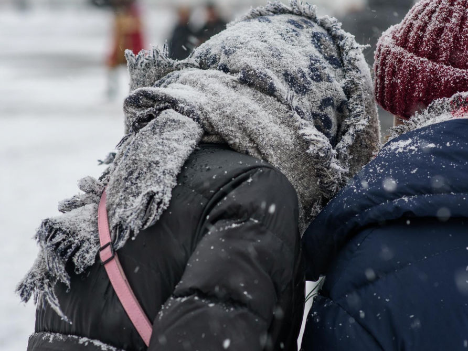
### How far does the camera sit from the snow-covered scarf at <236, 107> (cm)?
approx. 136 cm

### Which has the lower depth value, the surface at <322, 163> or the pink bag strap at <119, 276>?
the pink bag strap at <119, 276>

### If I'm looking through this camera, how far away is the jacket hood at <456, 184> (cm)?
approx. 128 cm

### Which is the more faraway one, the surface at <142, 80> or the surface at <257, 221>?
the surface at <142, 80>

